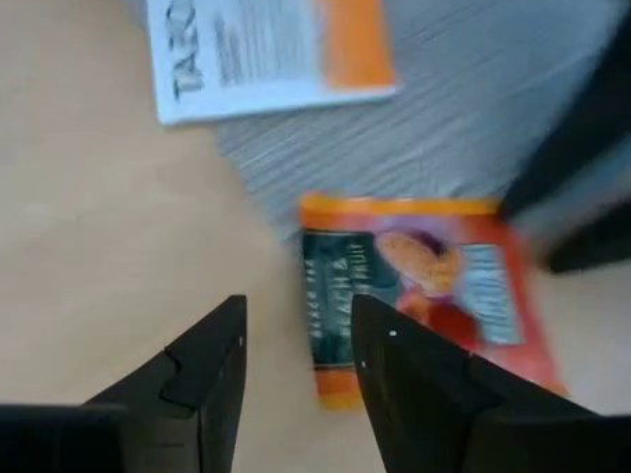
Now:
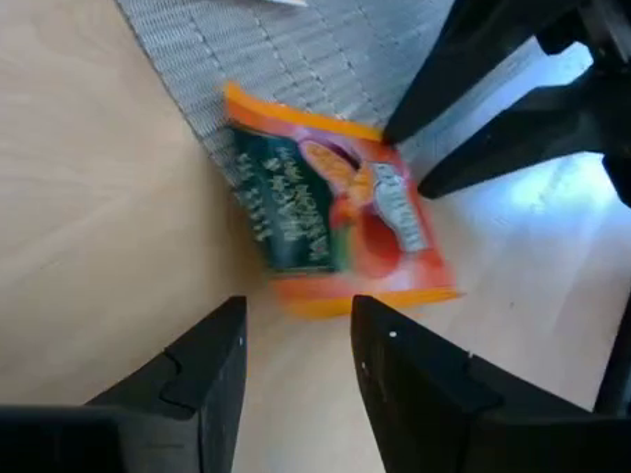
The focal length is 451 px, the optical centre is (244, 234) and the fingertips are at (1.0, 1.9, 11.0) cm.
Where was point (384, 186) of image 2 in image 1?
[474, 272]
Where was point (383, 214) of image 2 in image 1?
[463, 305]
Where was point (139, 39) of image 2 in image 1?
[234, 169]
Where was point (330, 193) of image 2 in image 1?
[400, 286]
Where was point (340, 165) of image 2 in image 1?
[420, 254]
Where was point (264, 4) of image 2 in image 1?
[348, 105]
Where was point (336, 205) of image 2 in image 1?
[404, 299]
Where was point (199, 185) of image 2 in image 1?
[276, 287]
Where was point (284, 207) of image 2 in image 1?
[347, 303]
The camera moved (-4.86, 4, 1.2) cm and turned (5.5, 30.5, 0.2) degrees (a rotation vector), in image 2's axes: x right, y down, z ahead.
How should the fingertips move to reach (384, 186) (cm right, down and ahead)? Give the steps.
Match in image 1: (474, 272)
Lens distortion: small
Without the rotation = (474, 272) rotated by (-5.5, -30.5, -0.2) degrees = (218, 310)
Shift in x = 218 − 384 = -166 px
Pixels from centre = 218 − 244 = -26 px
Depth = (focal length × move right − pixels from centre × move ahead) / shift = (451 × (-4.86) − (-26) × 1.2) / (-166) = (-2191.86 − (-31.2)) / (-166) = -2160.66 / (-166) = 13.0 cm
Right of the camera = (x − centre x) × depth / focal length = (384 − 244) × 13.0 / 451 = 4.0 cm
Down from the camera = (y − centre y) × depth / focal length = (186 − 234) × 13.0 / 451 = -1.4 cm
Offset = (right, down, depth) − fingertips = (4.0, -1.4, 13.0) − (1.0, 1.9, 11.0) = (3.0, -3.3, 2.0) cm
Between the fingers? no
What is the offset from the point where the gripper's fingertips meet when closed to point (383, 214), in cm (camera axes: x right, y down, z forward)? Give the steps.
Match in image 1: (463, 305)
Lens distortion: small
Without the rotation = (463, 305) rotated by (-5.5, -30.5, -0.2) degrees = (209, 341)
Shift in x = 209 − 383 = -174 px
Pixels from centre = 209 − 244 = -35 px
Depth = (focal length × move right − pixels from centre × move ahead) / shift = (451 × (-4.86) − (-35) × 1.2) / (-174) = (-2191.86 − (-42)) / (-174) = -2149.86 / (-174) = 12.4 cm
Right of the camera = (x − centre x) × depth / focal length = (383 − 244) × 12.4 / 451 = 3.8 cm
Down from the camera = (y − centre y) × depth / focal length = (214 − 234) × 12.4 / 451 = -0.5 cm
Offset = (right, down, depth) − fingertips = (3.8, -0.5, 12.4) − (1.0, 1.9, 11.0) = (2.8, -2.4, 1.4) cm
Between the fingers? no
